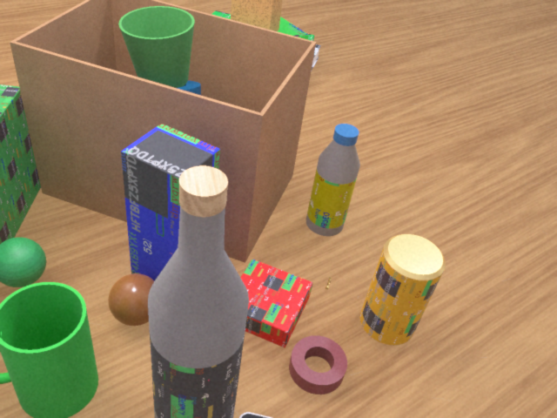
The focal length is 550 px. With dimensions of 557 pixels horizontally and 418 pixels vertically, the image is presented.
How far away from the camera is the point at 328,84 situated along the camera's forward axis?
1.08 metres

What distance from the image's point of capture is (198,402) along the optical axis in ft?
1.46

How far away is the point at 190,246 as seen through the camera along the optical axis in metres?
0.36

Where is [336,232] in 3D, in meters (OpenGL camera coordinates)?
(0.080, -0.033, -0.757)

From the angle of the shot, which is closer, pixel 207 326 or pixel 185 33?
pixel 207 326

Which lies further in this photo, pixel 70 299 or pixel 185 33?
pixel 185 33

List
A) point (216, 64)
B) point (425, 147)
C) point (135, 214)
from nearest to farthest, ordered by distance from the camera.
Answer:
point (135, 214) < point (216, 64) < point (425, 147)

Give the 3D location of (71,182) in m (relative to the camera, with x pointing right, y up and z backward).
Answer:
(-0.271, 0.035, -0.717)

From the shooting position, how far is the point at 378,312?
1.985 feet

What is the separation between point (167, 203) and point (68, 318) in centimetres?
14.7

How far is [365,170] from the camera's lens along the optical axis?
2.894 ft

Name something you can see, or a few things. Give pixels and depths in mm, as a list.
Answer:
- box (274,301): 621 mm
- bottle (197,309): 381 mm

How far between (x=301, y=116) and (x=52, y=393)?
46.5 cm

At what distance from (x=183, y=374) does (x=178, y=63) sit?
1.333 feet

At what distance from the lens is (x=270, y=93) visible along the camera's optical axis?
766mm

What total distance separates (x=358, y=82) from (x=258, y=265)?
0.58 meters

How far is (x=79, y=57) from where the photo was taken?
2.395 ft

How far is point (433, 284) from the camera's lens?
56.5 cm
